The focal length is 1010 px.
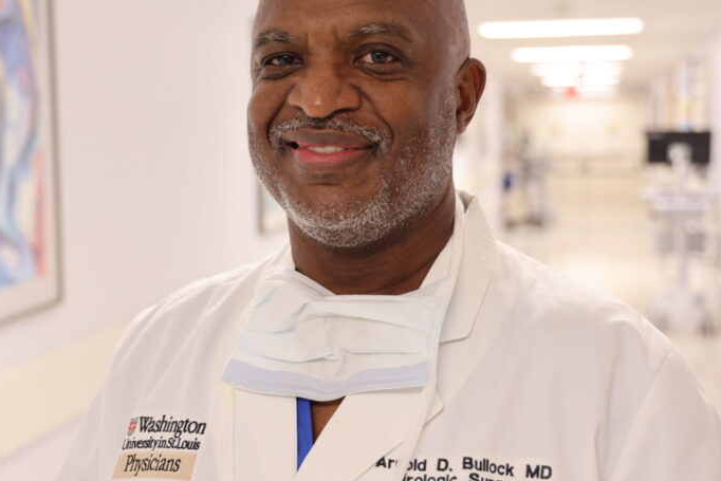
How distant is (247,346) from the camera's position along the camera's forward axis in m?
1.34

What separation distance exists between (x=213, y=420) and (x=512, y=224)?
48.9 feet

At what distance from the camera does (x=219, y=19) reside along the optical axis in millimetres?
4976

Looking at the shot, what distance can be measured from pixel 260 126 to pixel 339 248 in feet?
0.62

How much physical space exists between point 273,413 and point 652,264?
1014 cm

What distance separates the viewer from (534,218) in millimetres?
15830

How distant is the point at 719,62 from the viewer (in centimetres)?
878

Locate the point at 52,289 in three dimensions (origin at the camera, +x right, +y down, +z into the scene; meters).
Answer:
(-1.03, 0.16, 3.43)

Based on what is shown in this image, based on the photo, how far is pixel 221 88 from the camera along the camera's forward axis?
5.01 meters

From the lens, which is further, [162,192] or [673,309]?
[673,309]

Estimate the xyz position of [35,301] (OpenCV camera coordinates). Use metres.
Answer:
(-1.05, 0.20, 3.33)

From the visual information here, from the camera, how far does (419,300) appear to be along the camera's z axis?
1293 millimetres

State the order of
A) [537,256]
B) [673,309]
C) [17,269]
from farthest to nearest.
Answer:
[537,256]
[673,309]
[17,269]

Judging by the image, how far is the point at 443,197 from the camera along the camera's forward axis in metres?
1.35

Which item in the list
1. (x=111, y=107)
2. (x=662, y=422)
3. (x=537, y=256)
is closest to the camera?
(x=662, y=422)

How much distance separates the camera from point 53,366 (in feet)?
11.5

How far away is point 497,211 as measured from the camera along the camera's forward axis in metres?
16.7

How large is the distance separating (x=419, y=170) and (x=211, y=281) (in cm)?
43

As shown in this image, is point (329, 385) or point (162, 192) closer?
point (329, 385)

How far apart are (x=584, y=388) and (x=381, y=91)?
43cm

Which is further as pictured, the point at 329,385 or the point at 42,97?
the point at 42,97

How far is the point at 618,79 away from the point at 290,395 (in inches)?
683

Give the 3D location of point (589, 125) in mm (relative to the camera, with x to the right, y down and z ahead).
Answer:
(6050, -3045, 26495)
